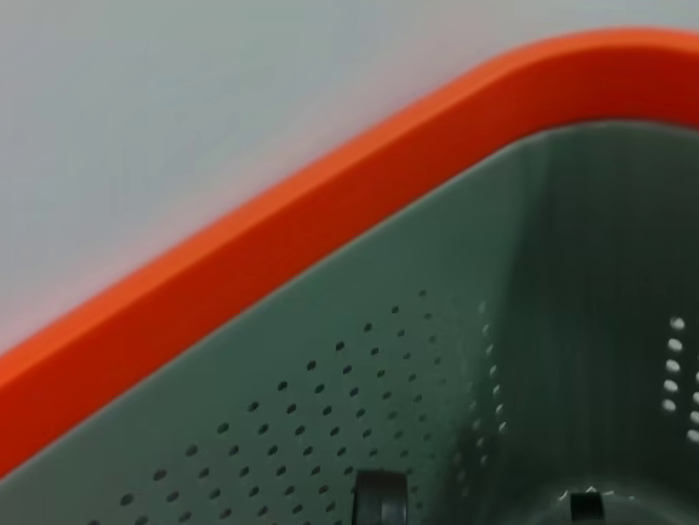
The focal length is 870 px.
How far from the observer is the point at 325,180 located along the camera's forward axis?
0.21 meters

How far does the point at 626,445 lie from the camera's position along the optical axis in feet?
1.06

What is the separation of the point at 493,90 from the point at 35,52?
11.8 cm

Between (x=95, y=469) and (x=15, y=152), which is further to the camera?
(x=95, y=469)

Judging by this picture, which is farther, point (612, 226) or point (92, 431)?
point (612, 226)

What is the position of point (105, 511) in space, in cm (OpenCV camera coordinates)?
(-6.1, 6.2, 21.5)

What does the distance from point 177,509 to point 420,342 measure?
3.39 inches

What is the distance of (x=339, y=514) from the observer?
27.7 cm

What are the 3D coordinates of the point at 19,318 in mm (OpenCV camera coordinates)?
(-74, 13, 194)

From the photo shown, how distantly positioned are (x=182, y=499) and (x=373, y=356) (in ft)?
0.22

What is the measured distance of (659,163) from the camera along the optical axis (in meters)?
0.24

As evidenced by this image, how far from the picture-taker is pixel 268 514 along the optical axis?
255mm

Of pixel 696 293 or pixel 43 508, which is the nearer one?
pixel 43 508

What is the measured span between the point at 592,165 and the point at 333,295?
0.08m

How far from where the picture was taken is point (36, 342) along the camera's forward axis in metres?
0.19

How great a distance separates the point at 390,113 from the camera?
0.775 feet

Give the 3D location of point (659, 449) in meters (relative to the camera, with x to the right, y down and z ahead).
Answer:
(0.111, 0.067, 0.315)

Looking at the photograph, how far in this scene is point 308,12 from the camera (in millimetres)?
214

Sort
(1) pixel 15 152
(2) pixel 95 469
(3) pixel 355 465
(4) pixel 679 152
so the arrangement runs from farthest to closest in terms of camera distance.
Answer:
1. (3) pixel 355 465
2. (4) pixel 679 152
3. (2) pixel 95 469
4. (1) pixel 15 152

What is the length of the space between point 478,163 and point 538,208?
29 mm

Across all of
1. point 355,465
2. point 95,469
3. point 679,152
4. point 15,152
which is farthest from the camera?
point 355,465

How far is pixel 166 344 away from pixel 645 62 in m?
0.14

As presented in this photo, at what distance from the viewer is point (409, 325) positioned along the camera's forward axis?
0.26 meters
